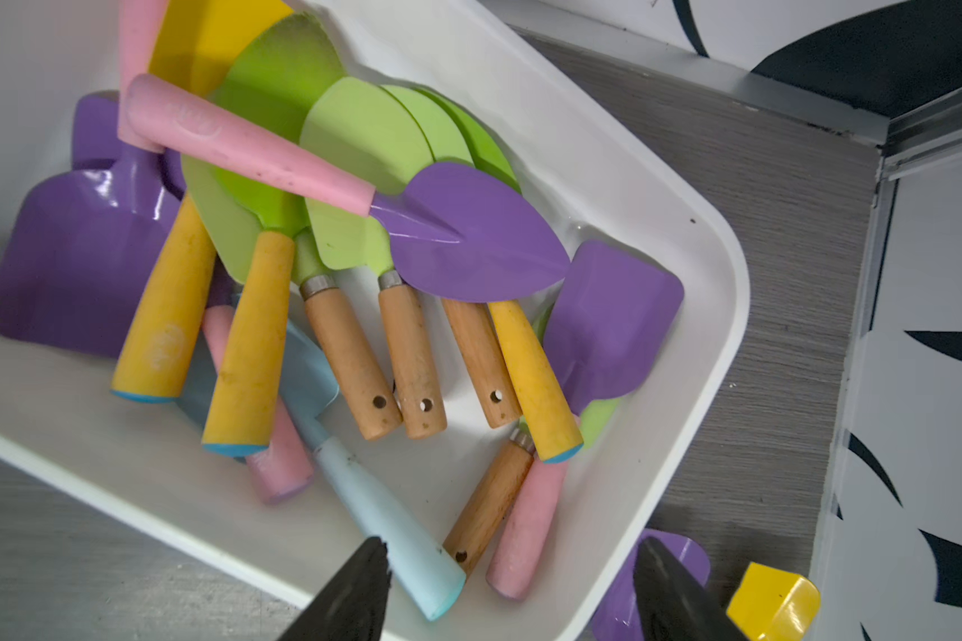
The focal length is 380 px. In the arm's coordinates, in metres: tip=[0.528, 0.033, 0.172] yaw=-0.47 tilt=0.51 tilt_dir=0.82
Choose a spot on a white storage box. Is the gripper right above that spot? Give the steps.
White storage box: at (118, 452)
Spot straight below the gripper: (485, 428)
Gap right in the picture: about -0.166 m
Gap up in the picture: about 0.003 m
Picture right, in the arm's axes = (cos(yaw), sin(yaw)) = (cos(-0.47), sin(-0.47)) = (0.892, -0.453)
Picture up, in the arm's axes = (-sin(yaw), cos(yaw)) = (0.453, 0.892)
Move = gap right * picture right + gap up * picture up = -0.166 * (0.892, -0.453) + 0.003 * (0.453, 0.892) = (-0.147, 0.078) m
Target = tip + move = (0.528, 0.033) + (-0.147, 0.078) = (0.381, 0.111) m
Length of the move = sqrt((-0.147)^2 + 0.078^2) = 0.166 m
Lined up (within 0.02 m)? 0.166 >= 0.02, so no
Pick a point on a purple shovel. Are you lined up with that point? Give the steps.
Purple shovel: at (615, 622)
Spot straight below the gripper: (485, 428)
Gap right in the picture: about 0.088 m
Gap up in the picture: about -0.123 m
Picture right, in the arm's axes = (cos(yaw), sin(yaw)) = (cos(-0.47), sin(-0.47)) = (0.892, -0.453)
Picture up, in the arm's axes = (-sin(yaw), cos(yaw)) = (0.453, 0.892)
Move = gap right * picture right + gap up * picture up = 0.088 * (0.892, -0.453) + (-0.123) * (0.453, 0.892) = (0.023, -0.150) m
Target = tip + move = (0.528, 0.033) + (0.023, -0.150) = (0.551, -0.117) m
Length of the move = sqrt(0.023^2 + (-0.150)^2) = 0.152 m
Lined up (within 0.02 m)? 0.152 >= 0.02, so no
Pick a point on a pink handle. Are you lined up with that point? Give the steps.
Pink handle: at (170, 115)
Spot straight below the gripper: (485, 428)
Gap right in the picture: about -0.142 m
Gap up in the picture: about 0.141 m
Picture right, in the arm's axes = (cos(yaw), sin(yaw)) = (cos(-0.47), sin(-0.47)) = (0.892, -0.453)
Picture up, in the arm's axes = (-sin(yaw), cos(yaw)) = (0.453, 0.892)
Move = gap right * picture right + gap up * picture up = -0.142 * (0.892, -0.453) + 0.141 * (0.453, 0.892) = (-0.063, 0.190) m
Target = tip + move = (0.528, 0.033) + (-0.063, 0.190) = (0.465, 0.223) m
Length of the move = sqrt((-0.063)^2 + 0.190^2) = 0.200 m
Lined up (within 0.02 m)? 0.200 >= 0.02, so no
